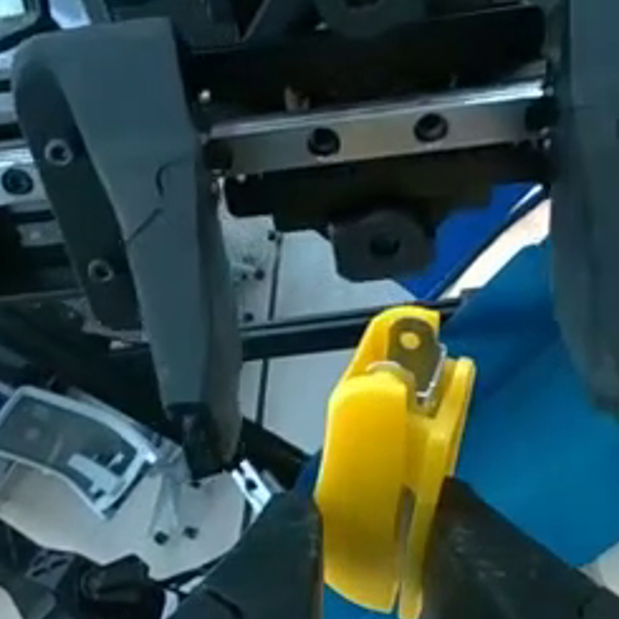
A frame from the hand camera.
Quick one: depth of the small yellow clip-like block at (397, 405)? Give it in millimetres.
92
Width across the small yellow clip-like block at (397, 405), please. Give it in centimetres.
1.5
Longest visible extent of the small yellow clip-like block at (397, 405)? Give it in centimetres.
3.8
